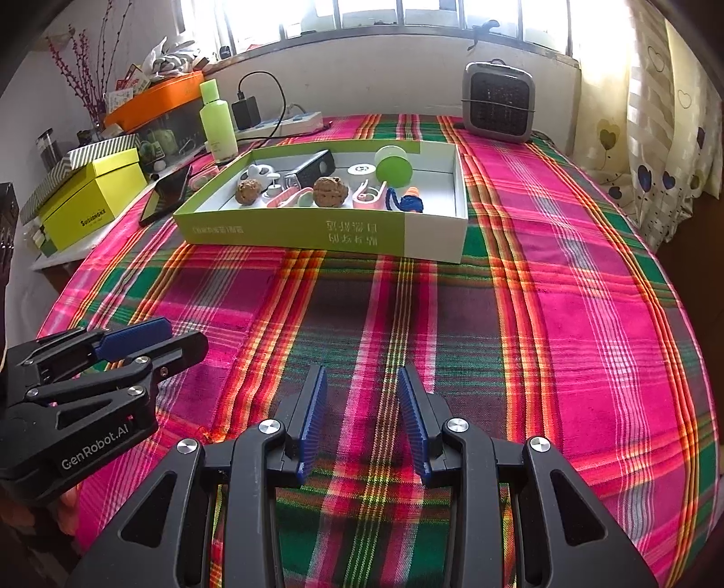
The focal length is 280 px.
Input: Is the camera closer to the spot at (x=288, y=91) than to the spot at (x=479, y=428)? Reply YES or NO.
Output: NO
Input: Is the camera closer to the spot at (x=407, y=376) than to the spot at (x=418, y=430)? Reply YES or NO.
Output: NO
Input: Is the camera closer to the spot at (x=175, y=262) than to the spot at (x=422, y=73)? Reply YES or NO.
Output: YES
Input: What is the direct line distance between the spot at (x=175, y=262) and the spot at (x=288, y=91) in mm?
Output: That's roughly 570 mm.
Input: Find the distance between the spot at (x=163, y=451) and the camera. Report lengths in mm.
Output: Maybe 108 mm.
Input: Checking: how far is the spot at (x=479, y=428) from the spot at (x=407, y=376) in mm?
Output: 40 mm or so.
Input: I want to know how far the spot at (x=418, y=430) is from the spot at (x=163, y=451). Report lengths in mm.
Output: The distance is about 136 mm.
